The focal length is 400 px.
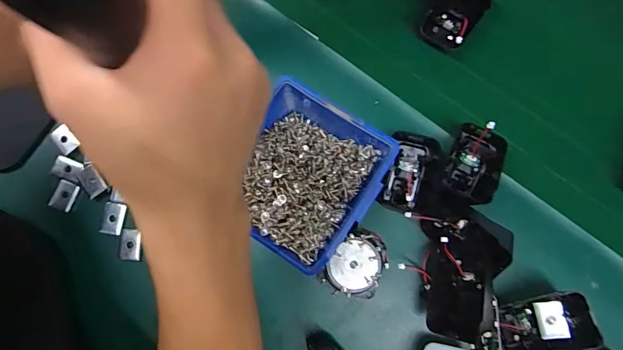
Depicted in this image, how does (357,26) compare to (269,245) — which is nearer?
(269,245)

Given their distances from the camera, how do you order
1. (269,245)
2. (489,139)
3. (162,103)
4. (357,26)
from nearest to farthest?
(162,103) < (269,245) < (489,139) < (357,26)

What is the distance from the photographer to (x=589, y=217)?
347 mm

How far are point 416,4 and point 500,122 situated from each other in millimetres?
138

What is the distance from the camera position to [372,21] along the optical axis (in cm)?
39.1

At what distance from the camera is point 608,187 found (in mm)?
352

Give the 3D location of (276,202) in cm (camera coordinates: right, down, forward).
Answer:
(-2.9, 2.3, 32.0)

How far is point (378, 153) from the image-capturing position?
1.043 ft

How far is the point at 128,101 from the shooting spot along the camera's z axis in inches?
5.92

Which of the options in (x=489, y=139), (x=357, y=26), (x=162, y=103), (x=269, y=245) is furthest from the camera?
(x=357, y=26)

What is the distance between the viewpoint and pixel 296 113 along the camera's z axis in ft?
1.162

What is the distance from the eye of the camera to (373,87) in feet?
1.215

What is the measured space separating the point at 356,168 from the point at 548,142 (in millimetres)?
187

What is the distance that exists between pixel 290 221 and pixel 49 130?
25.2 centimetres

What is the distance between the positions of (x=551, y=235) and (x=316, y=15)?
11.79 inches

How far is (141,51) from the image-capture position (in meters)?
0.145

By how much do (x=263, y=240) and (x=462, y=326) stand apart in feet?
0.538

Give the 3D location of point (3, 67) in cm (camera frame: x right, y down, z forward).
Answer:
(-21.4, -7.5, 27.5)

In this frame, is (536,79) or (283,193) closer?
(283,193)

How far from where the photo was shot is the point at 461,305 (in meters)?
0.309

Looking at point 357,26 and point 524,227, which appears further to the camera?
point 357,26

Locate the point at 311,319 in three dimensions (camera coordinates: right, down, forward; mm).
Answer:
(0, 124, 340)

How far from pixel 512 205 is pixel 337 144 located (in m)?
0.164
